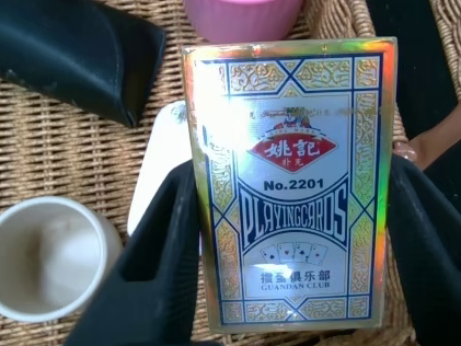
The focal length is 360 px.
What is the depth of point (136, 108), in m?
0.21
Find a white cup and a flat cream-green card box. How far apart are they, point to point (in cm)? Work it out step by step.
White cup: pixel (34, 256), depth ≈ 18.7 cm
Flat cream-green card box: pixel (289, 94), depth ≈ 10.3 cm
Offset in the image plane ≈ 14.5 cm
Depth offset = 18.7 - 10.3 = 8.4 cm
Distance = √(offset in the image plane² + depth offset²) = √(14.5² + 8.4²) = 16.8 cm
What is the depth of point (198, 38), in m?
0.25
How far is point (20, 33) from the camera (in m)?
0.18
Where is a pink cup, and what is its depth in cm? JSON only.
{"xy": [240, 7], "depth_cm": 19.6}
